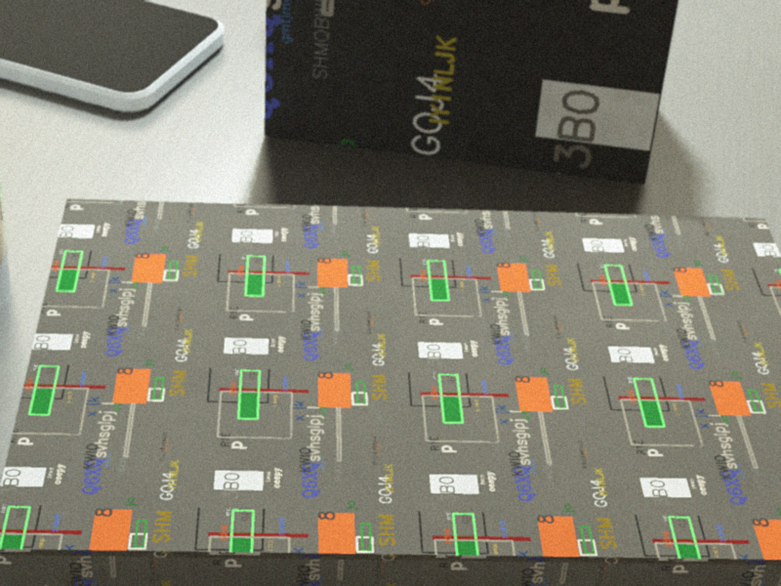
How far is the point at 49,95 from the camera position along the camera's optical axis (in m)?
0.589

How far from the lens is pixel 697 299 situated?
1.559ft

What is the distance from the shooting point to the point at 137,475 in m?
0.400

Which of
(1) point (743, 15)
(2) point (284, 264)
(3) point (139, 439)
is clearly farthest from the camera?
(1) point (743, 15)

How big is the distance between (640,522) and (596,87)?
0.194 metres

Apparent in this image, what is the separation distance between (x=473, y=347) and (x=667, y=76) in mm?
223

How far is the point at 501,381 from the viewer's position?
0.438m

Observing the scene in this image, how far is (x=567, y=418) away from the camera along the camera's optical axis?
0.427 metres

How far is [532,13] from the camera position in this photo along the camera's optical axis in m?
0.530

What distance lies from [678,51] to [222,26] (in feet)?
0.610

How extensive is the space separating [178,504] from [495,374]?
10.0 centimetres

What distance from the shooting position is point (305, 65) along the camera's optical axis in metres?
0.554

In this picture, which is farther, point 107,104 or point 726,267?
point 107,104

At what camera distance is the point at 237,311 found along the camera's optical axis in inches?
18.00

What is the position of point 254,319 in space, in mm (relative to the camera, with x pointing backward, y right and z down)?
(-454, -39, 8)

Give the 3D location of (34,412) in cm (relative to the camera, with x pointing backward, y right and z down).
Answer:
(-41.6, -9.4, 3.1)

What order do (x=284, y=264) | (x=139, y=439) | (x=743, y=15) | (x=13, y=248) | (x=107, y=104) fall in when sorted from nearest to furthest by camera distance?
(x=139, y=439)
(x=284, y=264)
(x=13, y=248)
(x=107, y=104)
(x=743, y=15)

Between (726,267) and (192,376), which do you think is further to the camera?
(726,267)

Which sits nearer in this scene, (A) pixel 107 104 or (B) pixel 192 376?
(B) pixel 192 376

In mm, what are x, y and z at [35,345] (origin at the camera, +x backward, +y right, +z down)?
(-439, -98, 14)

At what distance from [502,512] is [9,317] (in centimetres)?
17.2

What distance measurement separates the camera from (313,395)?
1.407 ft
